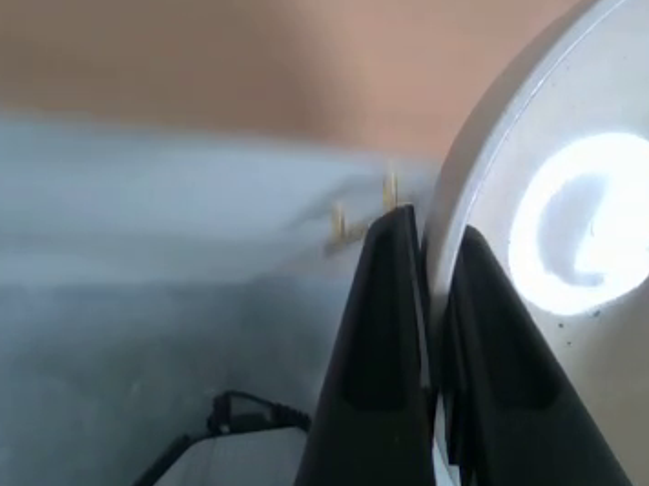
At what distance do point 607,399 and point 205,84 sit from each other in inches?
7.08

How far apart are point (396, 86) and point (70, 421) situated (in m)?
0.834

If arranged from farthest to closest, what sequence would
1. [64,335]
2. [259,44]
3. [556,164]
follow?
[64,335] > [259,44] > [556,164]

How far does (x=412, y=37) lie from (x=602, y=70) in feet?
0.523

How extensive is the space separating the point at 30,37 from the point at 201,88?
5.8 centimetres

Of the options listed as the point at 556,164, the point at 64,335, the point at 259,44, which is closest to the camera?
the point at 556,164

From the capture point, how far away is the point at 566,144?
147mm

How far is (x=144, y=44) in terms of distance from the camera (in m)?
0.226

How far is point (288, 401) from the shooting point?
104.1 centimetres

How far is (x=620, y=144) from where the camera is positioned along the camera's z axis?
0.152 meters

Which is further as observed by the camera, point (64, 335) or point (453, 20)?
point (64, 335)

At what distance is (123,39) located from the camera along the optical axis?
22.3 cm

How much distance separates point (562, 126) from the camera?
142mm

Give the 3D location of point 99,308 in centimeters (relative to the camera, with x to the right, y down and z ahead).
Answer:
(-34.6, 10.2, 95.1)

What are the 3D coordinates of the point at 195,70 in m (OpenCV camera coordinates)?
(-0.048, -0.066, 0.232)

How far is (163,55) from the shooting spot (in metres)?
0.228

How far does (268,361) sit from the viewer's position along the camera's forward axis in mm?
1037

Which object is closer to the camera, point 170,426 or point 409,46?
point 409,46

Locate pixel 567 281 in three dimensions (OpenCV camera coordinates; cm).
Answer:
(7.0, 1.1, 16.6)

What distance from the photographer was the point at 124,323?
3.152 ft

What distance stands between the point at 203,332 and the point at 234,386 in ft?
0.349

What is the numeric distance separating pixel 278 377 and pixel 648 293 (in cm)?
91.4

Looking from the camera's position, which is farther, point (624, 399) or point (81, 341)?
point (81, 341)
